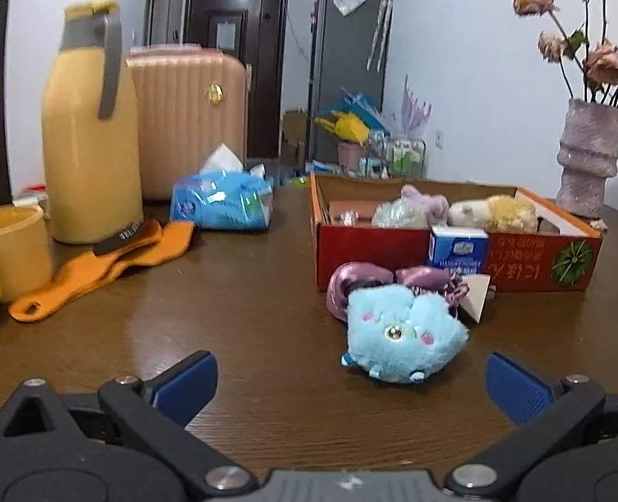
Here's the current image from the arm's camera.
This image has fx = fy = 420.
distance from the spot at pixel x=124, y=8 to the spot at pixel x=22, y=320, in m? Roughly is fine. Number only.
3.00

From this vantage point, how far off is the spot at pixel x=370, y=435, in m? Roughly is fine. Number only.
0.24

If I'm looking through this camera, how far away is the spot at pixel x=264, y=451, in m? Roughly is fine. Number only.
0.23

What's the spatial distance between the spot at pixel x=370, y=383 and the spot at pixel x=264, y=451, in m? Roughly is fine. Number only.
0.10

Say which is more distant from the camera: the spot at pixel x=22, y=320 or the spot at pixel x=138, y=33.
spot at pixel x=138, y=33

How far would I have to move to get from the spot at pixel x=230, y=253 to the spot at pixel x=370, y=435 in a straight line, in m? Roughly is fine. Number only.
0.31

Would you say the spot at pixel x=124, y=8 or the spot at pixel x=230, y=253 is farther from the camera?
spot at pixel x=124, y=8

